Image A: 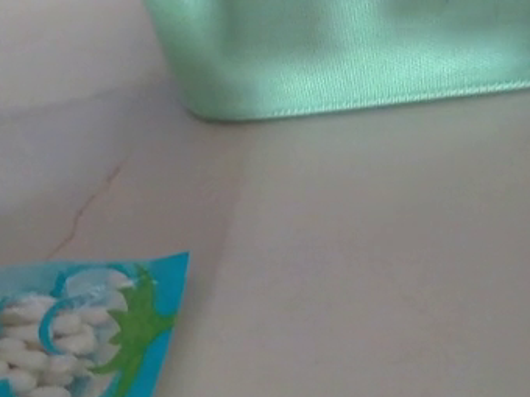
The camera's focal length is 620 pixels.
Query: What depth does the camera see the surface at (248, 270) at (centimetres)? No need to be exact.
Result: 21 cm
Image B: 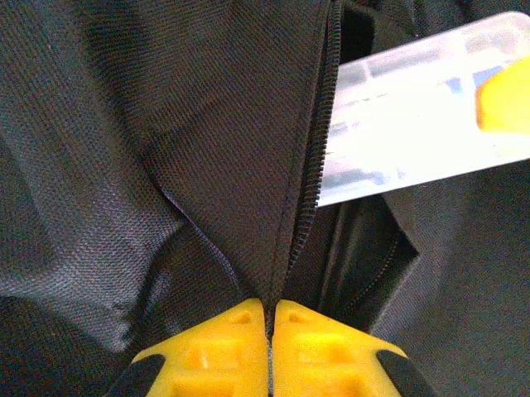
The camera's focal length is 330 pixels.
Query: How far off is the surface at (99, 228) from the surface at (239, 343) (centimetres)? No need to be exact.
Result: 5 cm
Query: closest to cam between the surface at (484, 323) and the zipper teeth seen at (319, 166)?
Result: the zipper teeth seen at (319, 166)
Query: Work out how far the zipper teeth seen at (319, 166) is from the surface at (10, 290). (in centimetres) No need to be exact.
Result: 9 cm
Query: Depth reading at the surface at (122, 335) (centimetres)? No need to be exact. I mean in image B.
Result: 10 cm
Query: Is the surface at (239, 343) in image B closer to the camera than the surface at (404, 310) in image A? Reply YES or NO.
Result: YES
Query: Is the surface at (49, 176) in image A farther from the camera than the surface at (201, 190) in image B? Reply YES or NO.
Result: YES
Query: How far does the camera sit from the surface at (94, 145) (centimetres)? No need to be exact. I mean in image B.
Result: 9 cm
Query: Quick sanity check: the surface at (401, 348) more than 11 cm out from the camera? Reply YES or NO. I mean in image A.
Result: YES
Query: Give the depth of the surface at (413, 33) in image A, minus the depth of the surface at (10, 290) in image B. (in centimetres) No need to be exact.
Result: 13 cm
